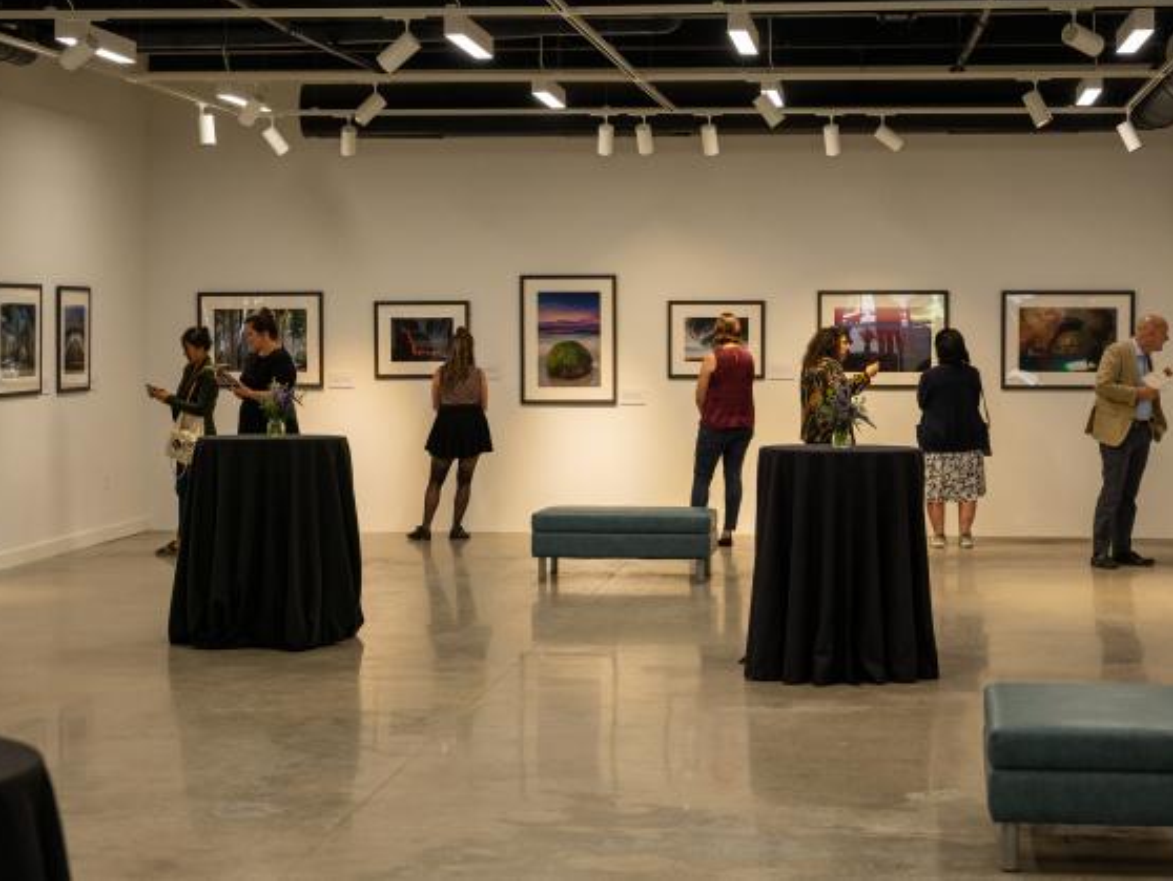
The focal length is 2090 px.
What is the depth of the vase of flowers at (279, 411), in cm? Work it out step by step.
Edge pixels: (277, 381), (282, 435)
Actual span: about 29.6 cm
Apparent span = sqrt((282 - 277)^2 + (435 - 381)^2) = 54 px
Distance from the camera = focal length * actual span / apparent span = 2090 * 29.6 / 54 = 1145.6 cm
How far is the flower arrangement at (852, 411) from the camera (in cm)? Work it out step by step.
Edge pixels: (845, 383), (845, 446)
Actual span: about 31.2 cm
Apparent span = 446 - 383 = 63 px
Distance from the camera = focal length * actual span / apparent span = 2090 * 31.2 / 63 = 1035.0 cm
